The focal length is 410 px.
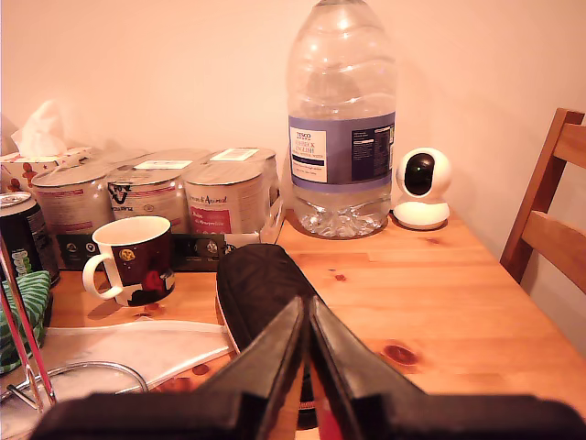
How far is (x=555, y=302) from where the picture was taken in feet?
2.221

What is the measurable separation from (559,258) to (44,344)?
0.619 meters

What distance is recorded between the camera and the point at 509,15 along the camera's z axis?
0.601 m

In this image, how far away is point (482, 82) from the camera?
25.14 inches

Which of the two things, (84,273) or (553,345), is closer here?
(553,345)

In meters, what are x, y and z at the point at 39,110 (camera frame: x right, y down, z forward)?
(-0.415, -0.179, 0.666)

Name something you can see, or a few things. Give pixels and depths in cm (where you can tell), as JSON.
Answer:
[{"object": "black case", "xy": [261, 285], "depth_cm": 41.0}, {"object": "mug", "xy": [129, 261], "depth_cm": 44.1}, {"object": "large water bottle", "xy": [341, 120]}]

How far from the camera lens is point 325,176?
56.7 cm

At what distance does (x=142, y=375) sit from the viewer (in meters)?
0.362

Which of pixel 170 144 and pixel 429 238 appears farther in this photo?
pixel 170 144

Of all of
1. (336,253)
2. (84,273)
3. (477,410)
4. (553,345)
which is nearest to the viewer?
(477,410)

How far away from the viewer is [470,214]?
715 millimetres

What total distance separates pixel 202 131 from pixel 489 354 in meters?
0.537

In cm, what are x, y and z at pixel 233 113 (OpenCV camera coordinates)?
(-10.7, -17.9, 68.1)

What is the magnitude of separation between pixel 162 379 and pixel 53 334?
0.152m

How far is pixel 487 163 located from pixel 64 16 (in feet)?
2.332

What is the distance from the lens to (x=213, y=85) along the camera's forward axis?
0.668m

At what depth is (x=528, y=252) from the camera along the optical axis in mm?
645
